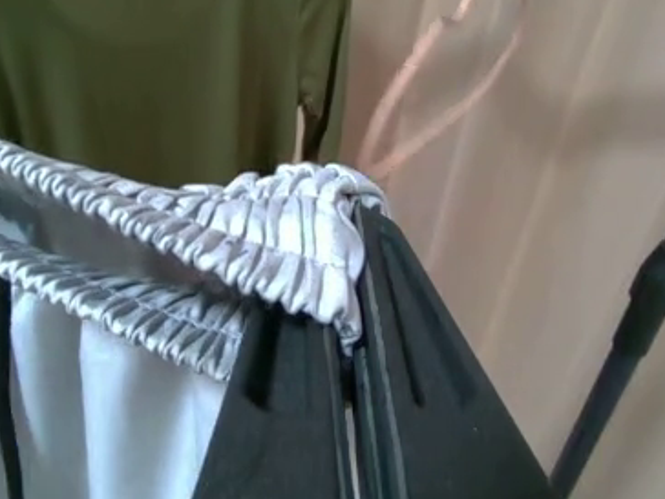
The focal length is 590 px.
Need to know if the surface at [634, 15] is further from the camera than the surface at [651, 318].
yes
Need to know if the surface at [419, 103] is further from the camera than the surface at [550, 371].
no
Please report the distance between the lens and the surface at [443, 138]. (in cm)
68.0 cm
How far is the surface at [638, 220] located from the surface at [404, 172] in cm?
25.8 cm
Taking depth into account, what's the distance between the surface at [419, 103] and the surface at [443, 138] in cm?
4.8 cm
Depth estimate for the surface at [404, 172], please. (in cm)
71.2 cm
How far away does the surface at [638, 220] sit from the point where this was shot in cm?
66.6 cm
